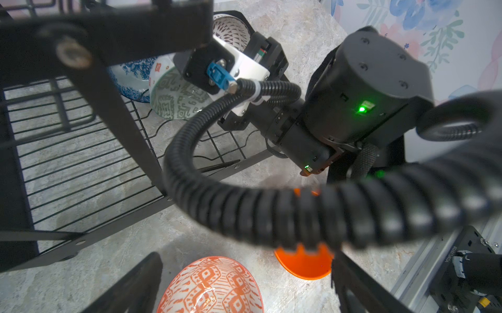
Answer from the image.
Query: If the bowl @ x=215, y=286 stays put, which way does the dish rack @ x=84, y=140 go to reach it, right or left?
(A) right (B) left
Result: A
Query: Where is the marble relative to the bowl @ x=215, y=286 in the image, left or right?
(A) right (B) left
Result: B
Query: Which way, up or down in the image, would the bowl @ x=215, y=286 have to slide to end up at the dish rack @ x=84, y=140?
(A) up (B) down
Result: A
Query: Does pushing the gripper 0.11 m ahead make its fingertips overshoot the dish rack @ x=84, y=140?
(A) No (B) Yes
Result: A
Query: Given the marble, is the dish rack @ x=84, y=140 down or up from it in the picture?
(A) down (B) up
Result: B
